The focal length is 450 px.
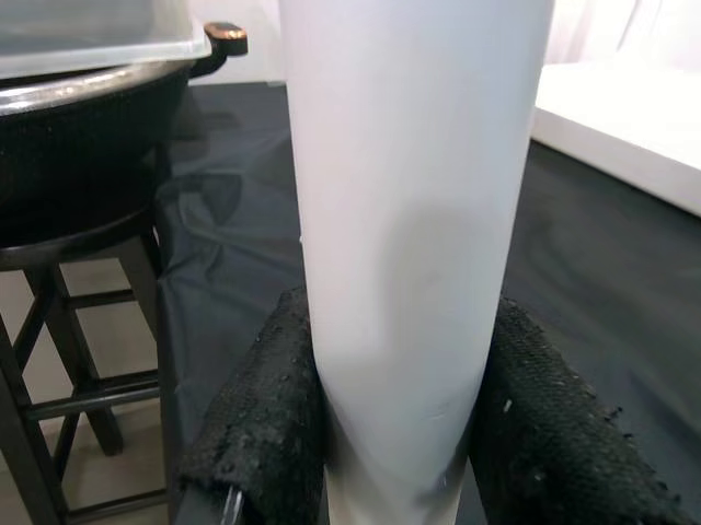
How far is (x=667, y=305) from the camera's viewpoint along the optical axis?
0.244 m

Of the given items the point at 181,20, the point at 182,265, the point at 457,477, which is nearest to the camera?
the point at 457,477

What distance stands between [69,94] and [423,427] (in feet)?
1.005

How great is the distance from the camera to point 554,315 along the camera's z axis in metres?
0.236

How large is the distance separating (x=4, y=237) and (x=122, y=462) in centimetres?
64.4

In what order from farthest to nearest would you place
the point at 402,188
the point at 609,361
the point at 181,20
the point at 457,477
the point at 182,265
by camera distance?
the point at 181,20, the point at 182,265, the point at 609,361, the point at 457,477, the point at 402,188

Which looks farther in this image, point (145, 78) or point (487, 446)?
point (145, 78)

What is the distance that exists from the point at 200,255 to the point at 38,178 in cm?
13.7

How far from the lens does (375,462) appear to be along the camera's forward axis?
70 millimetres

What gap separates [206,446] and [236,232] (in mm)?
250

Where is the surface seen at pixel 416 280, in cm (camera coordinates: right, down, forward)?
(0.8, 0.2, 5.6)

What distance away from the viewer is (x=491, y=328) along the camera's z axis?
0.066m

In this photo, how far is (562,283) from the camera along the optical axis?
25.7 cm

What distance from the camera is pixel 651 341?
0.221m

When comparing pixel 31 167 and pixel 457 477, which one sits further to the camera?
pixel 31 167

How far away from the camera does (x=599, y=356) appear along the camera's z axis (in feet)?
0.699

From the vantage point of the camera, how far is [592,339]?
8.73 inches

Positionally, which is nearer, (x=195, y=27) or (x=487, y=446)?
(x=487, y=446)

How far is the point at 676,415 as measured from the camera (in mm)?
188

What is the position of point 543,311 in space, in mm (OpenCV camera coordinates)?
(100, 26, 239)

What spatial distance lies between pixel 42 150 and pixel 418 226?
1.052 ft

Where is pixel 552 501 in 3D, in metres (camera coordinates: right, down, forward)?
(0.024, 0.029, 0.055)

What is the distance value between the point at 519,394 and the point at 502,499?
0.016m
